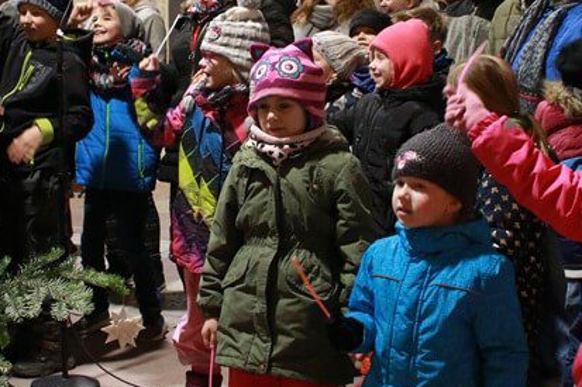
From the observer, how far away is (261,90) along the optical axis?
361cm

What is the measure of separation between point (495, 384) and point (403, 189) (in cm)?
56

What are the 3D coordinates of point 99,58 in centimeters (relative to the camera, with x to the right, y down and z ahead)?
(-91, -64, 567)

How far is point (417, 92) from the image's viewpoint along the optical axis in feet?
14.8

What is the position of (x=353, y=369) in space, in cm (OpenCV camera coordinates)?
(18, 51, 355)

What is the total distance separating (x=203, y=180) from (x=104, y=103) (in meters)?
1.19

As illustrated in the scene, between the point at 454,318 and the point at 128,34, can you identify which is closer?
the point at 454,318

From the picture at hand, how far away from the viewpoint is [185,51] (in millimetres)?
5888

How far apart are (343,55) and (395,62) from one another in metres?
0.74

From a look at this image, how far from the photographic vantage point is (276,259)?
3.61 metres

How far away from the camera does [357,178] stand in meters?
3.61

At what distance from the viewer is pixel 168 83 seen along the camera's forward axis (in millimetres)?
5738

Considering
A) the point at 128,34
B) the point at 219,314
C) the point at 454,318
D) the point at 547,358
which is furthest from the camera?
the point at 128,34

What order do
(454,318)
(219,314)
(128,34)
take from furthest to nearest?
1. (128,34)
2. (219,314)
3. (454,318)

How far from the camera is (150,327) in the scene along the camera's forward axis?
5810mm

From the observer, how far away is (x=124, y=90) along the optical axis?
563cm

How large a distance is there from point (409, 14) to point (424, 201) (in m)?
2.43

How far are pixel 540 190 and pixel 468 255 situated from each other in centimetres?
27

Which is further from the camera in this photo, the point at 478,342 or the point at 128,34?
the point at 128,34

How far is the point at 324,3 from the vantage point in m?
6.88

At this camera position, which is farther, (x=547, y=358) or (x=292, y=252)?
(x=547, y=358)

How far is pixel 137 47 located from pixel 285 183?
2.33m

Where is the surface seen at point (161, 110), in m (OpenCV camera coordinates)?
(-0.61, -0.39, 5.67)
